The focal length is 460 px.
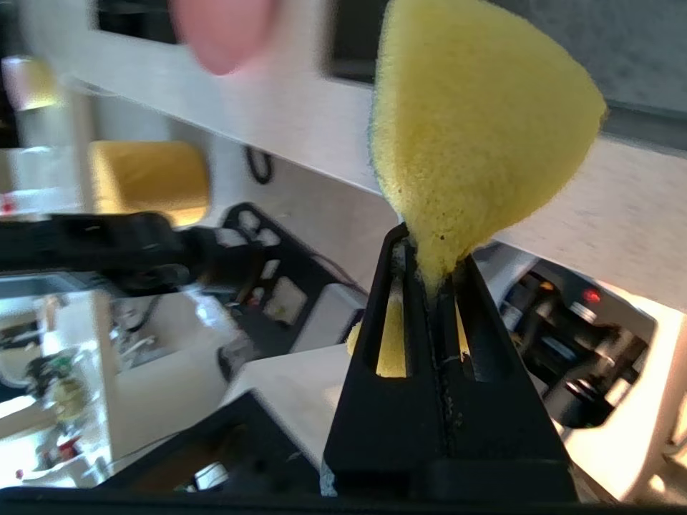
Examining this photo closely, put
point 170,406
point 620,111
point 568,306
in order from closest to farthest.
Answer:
point 620,111
point 568,306
point 170,406

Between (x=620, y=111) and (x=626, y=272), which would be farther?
(x=620, y=111)

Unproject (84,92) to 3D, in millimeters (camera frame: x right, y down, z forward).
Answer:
(-582, -371, 1081)

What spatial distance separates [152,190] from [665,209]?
2228 millimetres

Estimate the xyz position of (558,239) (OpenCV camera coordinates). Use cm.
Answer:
(16.7, -1.3, 34.6)

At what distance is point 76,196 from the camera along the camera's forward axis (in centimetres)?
116.4

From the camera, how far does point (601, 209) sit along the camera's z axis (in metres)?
0.318

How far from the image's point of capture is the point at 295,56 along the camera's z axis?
1.687ft

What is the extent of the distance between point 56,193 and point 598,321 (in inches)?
53.96

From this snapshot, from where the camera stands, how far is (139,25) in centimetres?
77.0

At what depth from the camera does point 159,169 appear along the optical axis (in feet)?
7.343

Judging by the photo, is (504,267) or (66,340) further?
(66,340)

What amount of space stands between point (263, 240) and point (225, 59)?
9.22 inches

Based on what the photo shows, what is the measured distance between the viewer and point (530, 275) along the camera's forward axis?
1.052 meters

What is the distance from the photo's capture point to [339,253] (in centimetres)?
182.4

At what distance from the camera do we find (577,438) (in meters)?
1.016

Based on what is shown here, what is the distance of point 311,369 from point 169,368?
6.643 ft

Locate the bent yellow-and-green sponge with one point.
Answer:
(478, 128)
